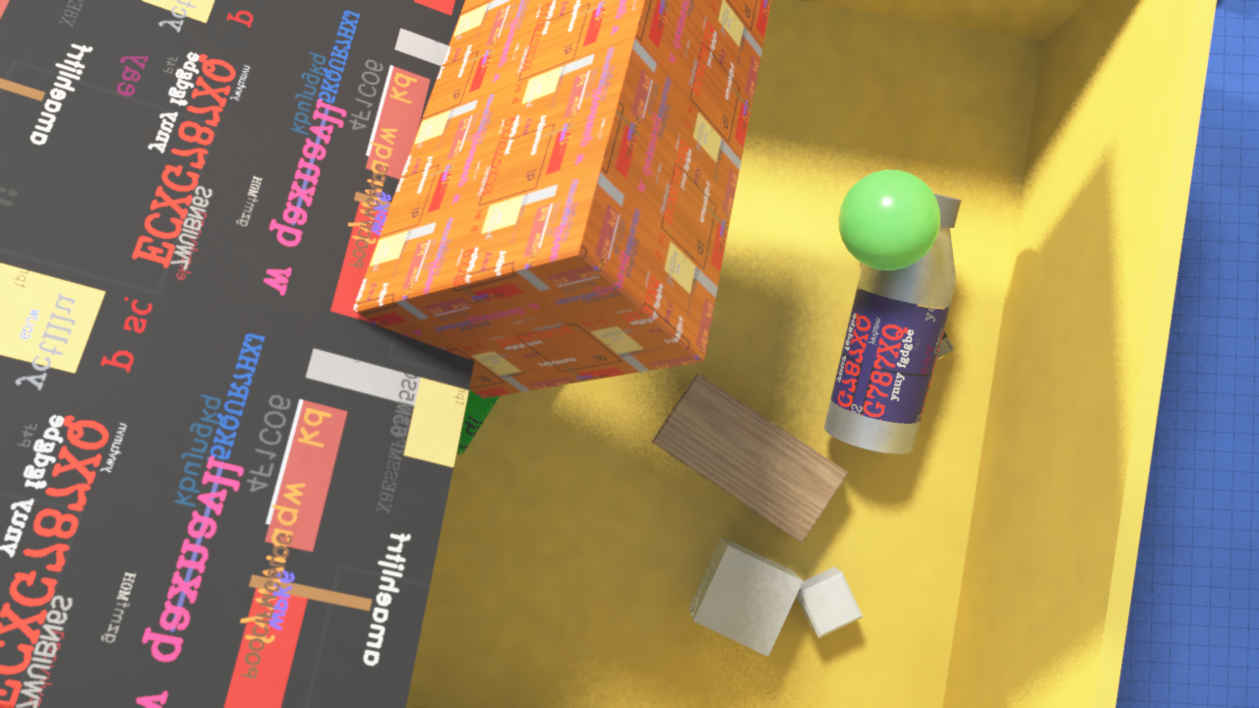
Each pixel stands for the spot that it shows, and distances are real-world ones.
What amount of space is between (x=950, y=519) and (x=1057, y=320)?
12.5cm

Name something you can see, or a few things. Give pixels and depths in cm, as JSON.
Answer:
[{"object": "block", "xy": [749, 457], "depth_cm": 53.3}, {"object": "bottle", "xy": [893, 346], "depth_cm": 51.0}]

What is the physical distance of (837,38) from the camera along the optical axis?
1.886 feet

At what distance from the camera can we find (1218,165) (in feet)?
1.89

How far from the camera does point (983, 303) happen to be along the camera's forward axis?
1.860 feet

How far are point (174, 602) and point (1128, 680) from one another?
46.0cm

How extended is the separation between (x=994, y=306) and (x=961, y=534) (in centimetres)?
11.6

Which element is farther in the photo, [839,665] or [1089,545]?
[839,665]

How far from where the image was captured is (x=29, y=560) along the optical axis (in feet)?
1.00

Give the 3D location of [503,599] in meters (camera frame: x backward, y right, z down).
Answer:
(-0.559, -0.063, 0.123)

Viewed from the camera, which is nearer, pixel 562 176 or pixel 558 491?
pixel 562 176

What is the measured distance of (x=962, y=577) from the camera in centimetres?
55.9

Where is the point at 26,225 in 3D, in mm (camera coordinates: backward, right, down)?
(-337, -182, -39)

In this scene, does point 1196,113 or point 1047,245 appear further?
point 1047,245

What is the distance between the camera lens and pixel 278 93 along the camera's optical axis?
0.39 m

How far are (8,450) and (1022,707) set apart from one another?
1.247 feet

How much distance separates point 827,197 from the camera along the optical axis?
570 millimetres

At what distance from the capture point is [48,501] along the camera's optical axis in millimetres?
311
